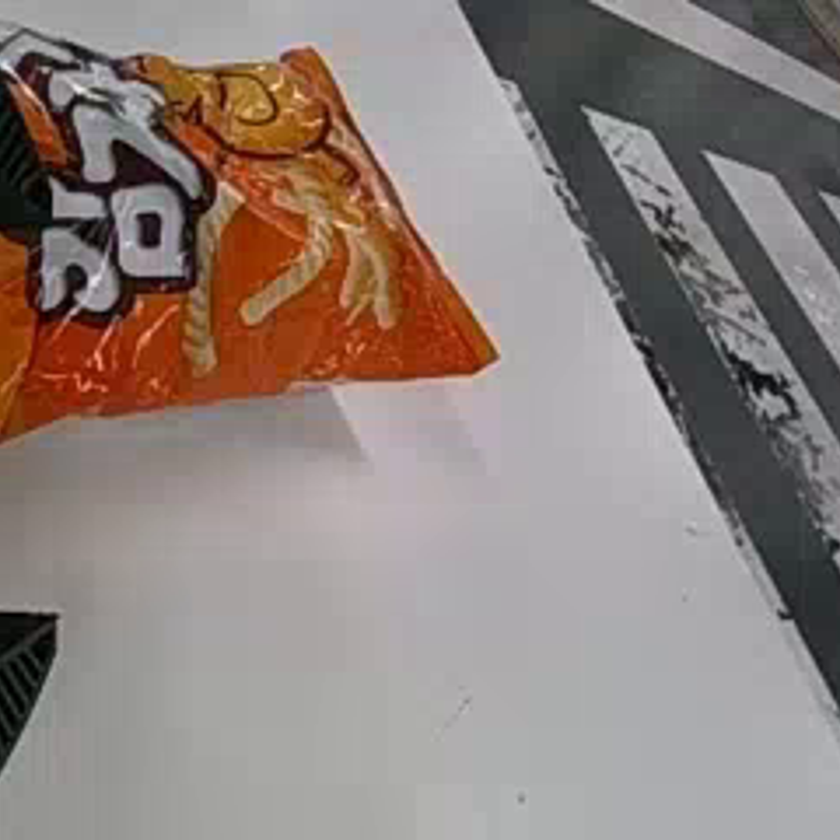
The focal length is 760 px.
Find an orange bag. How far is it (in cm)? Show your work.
Position in the image: (229, 274)
Endpoints: (78, 45), (157, 408)
Size in the image = √((157 − 78)² + (408 − 45)²) = 371 px
Actual size ≈ 11.5 cm
Depth = focal length × actual size / size in the image = 760 × 11.5 / 371 = 23.6 cm
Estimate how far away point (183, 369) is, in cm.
23.5
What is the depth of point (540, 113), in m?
2.419
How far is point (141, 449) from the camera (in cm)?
26.3
